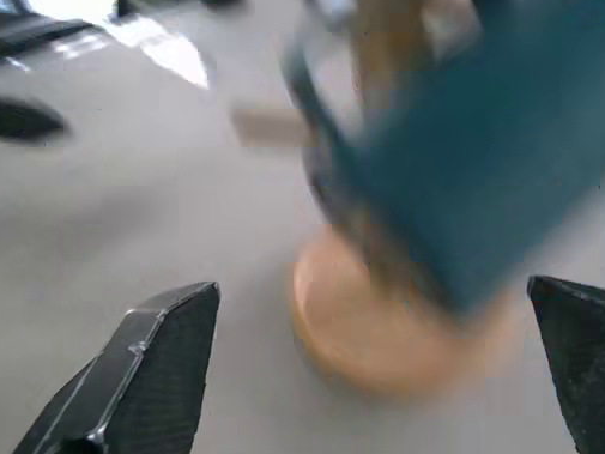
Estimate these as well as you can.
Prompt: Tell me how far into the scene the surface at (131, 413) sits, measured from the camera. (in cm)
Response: 6.3 centimeters

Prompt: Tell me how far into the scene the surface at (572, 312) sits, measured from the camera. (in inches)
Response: 3.3 inches

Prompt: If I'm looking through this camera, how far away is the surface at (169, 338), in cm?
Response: 7.6 centimeters

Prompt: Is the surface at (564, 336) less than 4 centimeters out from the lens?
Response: No

